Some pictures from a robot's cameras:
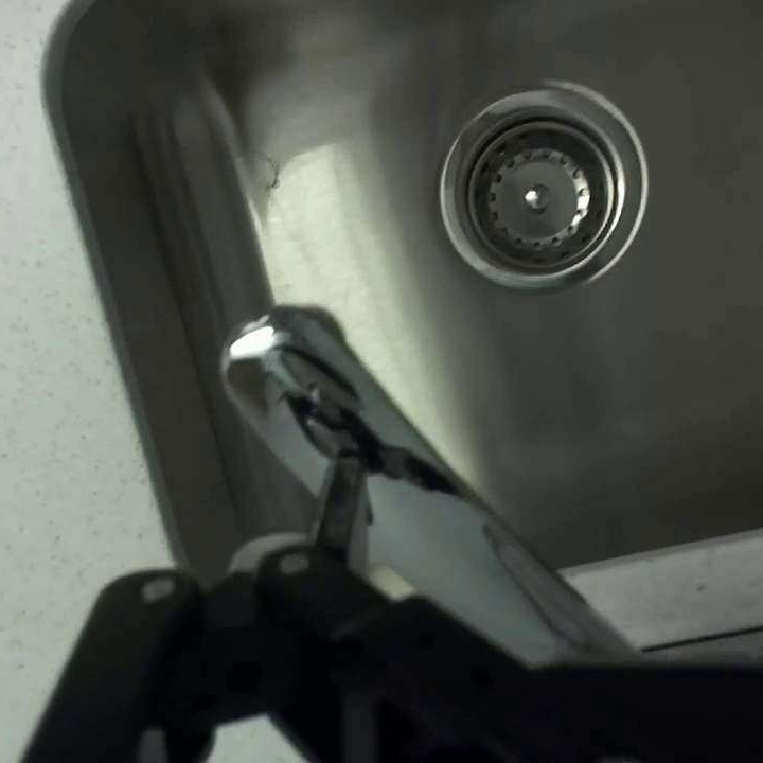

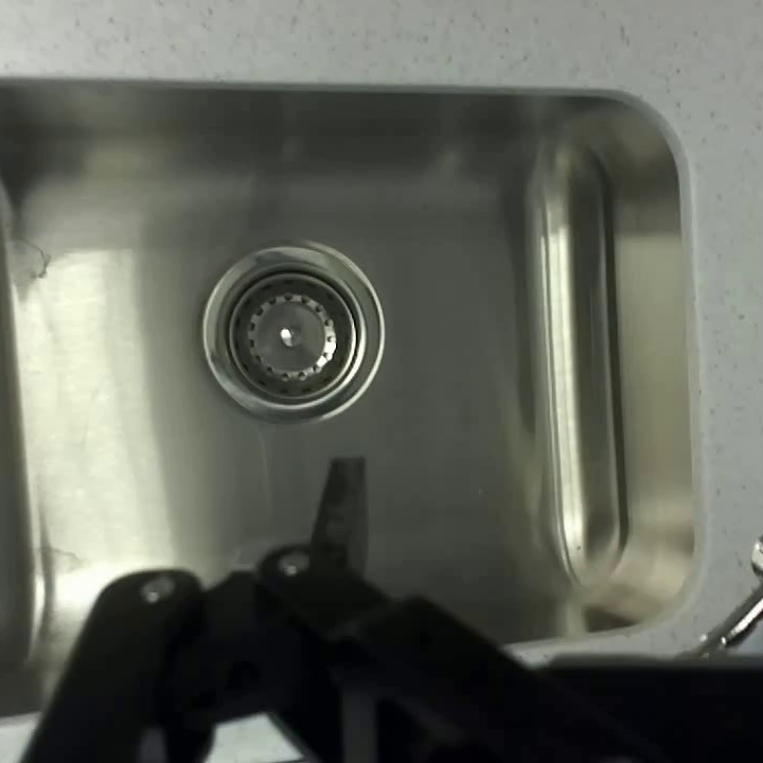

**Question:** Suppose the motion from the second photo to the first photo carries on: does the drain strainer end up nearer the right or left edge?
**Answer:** Right.

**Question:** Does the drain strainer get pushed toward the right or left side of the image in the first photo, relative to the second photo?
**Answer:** Right.

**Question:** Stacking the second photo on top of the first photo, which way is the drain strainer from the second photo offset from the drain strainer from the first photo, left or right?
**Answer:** Left.

